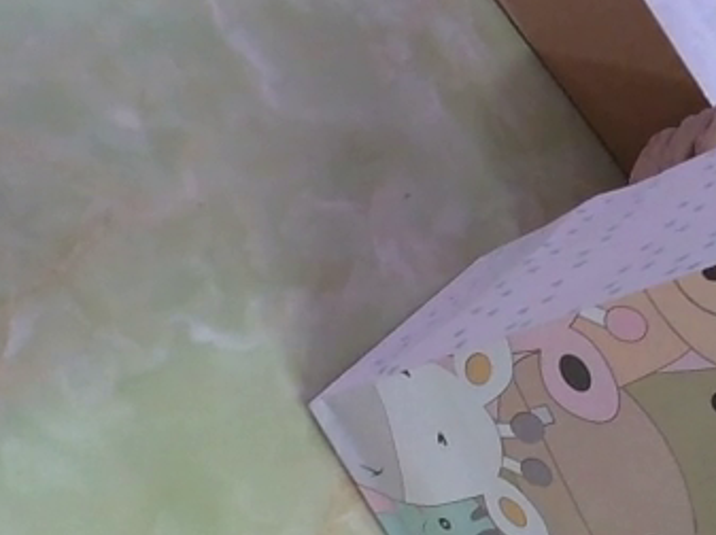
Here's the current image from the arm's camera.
Depth of the surface at (513, 66) minus depth of the surface at (158, 506)? Answer: 0.179 meters
what is distance of the surface at (547, 321) to the camera Answer: 0.167 meters
Work out how far the surface at (521, 340) is from the surface at (547, 321). Answer: 0.007 meters
The surface at (162, 109) — depth? Answer: 0.249 meters
